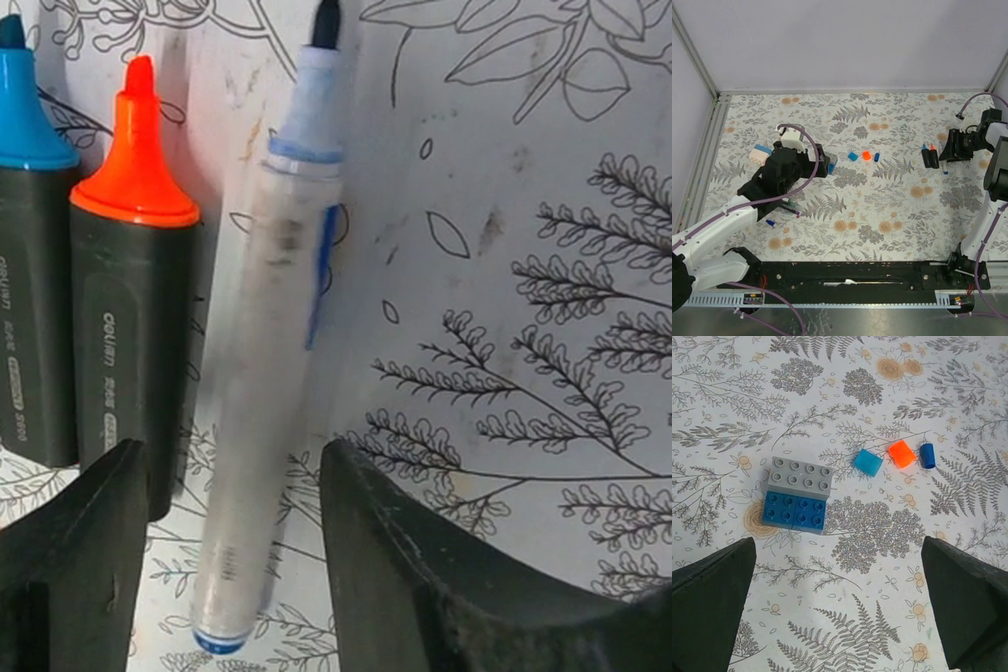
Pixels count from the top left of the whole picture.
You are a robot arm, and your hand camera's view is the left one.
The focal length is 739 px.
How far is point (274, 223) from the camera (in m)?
0.128
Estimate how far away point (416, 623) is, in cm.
6.8
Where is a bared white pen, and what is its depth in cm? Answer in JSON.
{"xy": [269, 322], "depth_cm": 13.8}
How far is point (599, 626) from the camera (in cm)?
4.1
